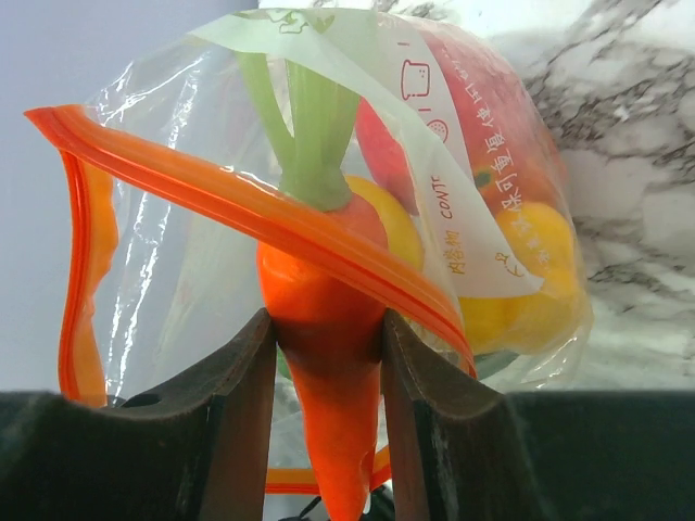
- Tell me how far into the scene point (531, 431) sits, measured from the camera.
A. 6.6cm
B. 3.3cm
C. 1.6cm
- B
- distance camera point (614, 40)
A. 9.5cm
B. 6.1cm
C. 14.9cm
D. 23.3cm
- D
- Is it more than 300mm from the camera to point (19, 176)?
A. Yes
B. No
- A
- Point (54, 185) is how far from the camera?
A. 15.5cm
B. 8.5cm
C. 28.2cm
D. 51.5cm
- D
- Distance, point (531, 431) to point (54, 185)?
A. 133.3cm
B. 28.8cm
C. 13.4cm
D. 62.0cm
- D
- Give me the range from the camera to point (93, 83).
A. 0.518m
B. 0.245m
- A
